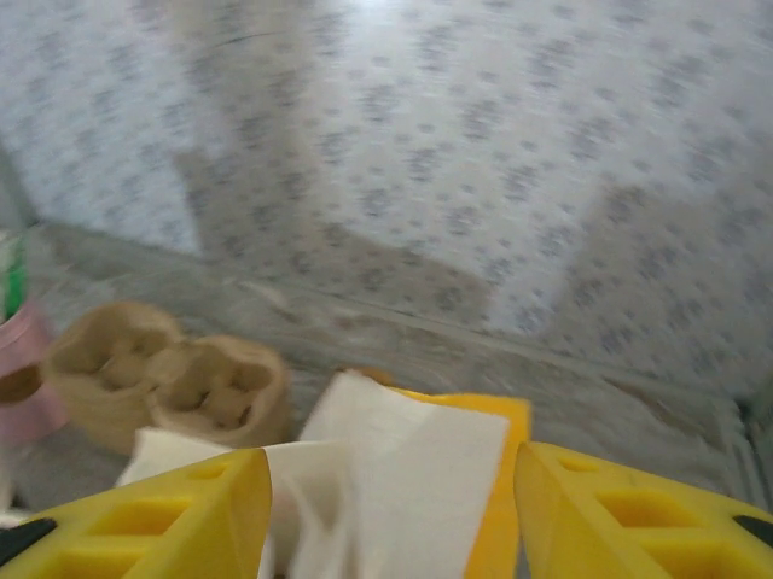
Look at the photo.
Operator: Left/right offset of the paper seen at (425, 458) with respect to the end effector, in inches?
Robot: right: 1.5 inches
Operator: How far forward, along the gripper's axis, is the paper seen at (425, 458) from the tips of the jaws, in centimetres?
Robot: ~28.7 centimetres
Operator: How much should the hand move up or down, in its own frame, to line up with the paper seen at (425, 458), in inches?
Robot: down: 11.2 inches
